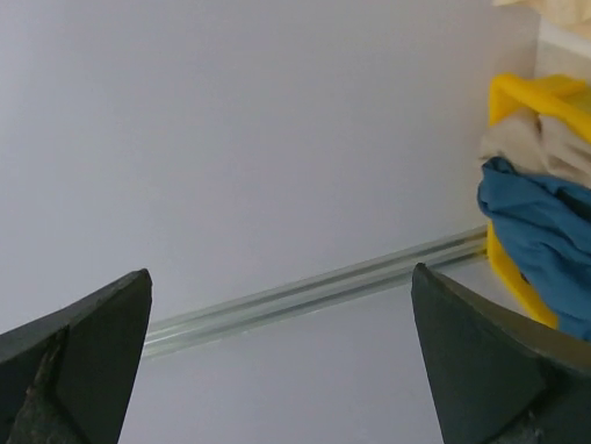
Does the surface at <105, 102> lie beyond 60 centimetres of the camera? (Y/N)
N
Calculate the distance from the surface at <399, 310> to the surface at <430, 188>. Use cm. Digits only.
14.8
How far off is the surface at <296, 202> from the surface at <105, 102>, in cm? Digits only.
21.6
